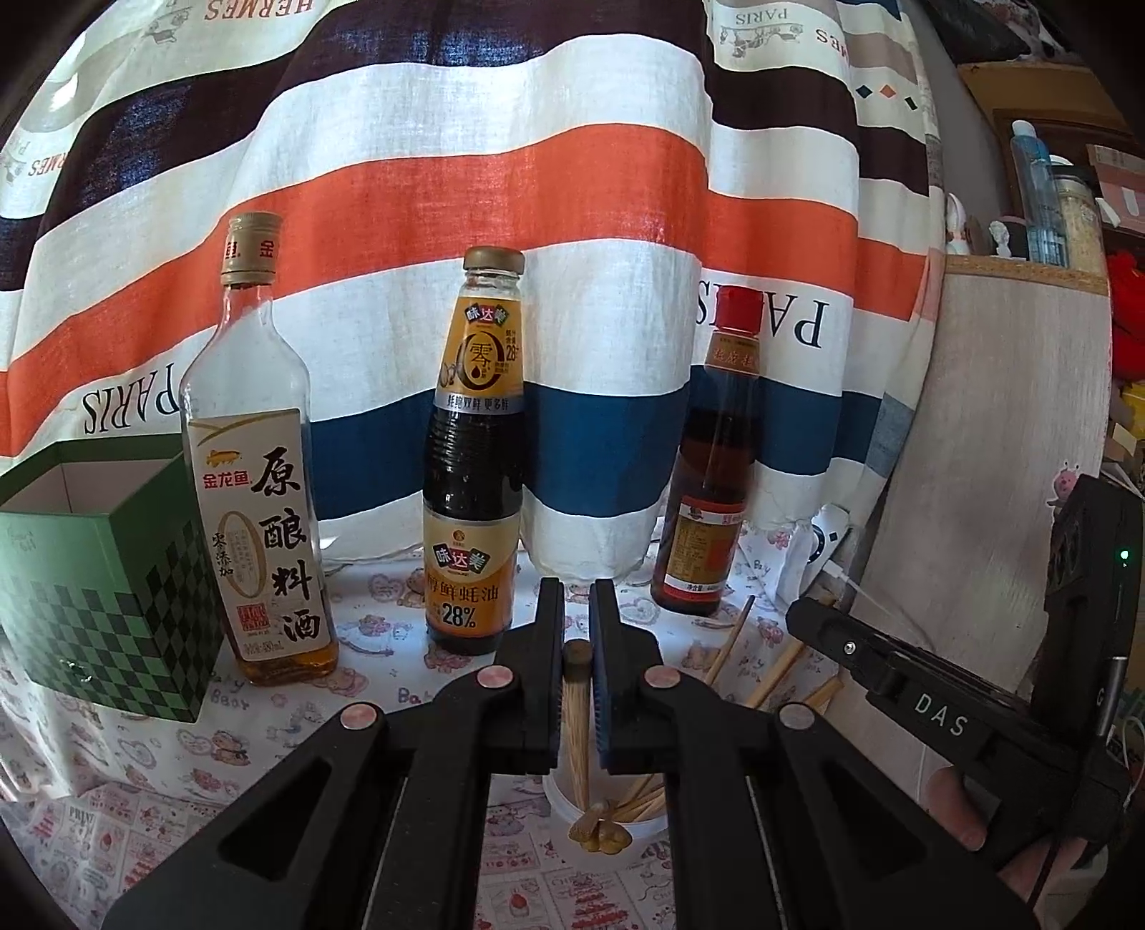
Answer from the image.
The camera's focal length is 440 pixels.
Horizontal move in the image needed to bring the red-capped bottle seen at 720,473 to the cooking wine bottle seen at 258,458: left.
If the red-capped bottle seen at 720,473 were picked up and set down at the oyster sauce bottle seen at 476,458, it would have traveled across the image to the left.
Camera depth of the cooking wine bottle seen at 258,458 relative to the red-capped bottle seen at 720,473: closer.
